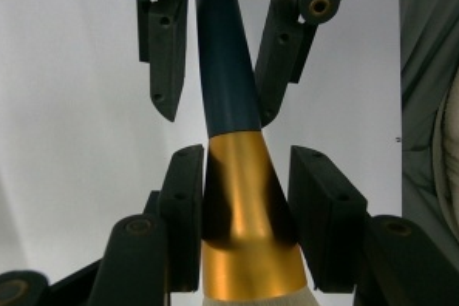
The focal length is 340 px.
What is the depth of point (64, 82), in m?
0.187
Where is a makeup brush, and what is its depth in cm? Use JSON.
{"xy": [258, 300], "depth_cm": 7.4}
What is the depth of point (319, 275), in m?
0.074
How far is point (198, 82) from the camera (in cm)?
18.5
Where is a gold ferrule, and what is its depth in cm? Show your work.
Location: (249, 249)
Endpoints: (236, 133), (256, 299)
Apparent size = sqrt((256 - 236)**2 + (299 - 133)**2) = 167 px
Physical size ~ 3.8 cm
Distance = focal length * physical size / apparent size = 340 * 3.8 / 167 = 7.7 cm
